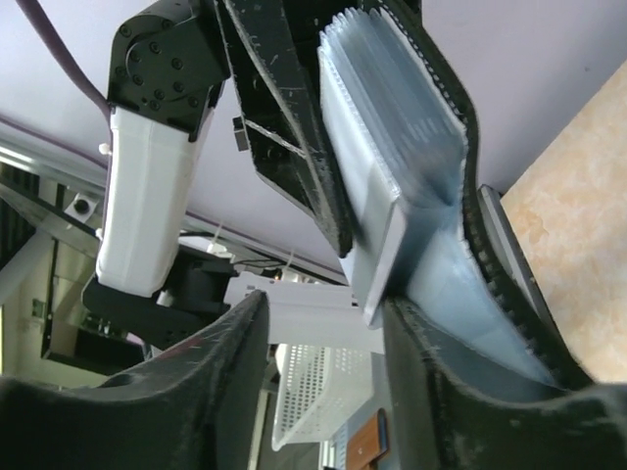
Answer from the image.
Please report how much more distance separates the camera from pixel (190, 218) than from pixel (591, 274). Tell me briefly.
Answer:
Something like 31.6 cm.
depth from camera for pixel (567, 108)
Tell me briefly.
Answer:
About 58.2 cm from the camera.
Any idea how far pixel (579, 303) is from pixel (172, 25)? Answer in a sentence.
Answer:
It comes to 44.3 cm.
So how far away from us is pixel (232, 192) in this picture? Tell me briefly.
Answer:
About 71.4 cm.
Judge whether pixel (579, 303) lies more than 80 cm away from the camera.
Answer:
no
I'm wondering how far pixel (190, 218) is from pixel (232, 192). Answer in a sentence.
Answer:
The distance is about 9.1 cm.
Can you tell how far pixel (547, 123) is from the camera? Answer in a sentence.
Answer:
I'd say 60.1 cm.
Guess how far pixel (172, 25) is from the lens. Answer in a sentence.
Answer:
The depth is 24.8 cm.
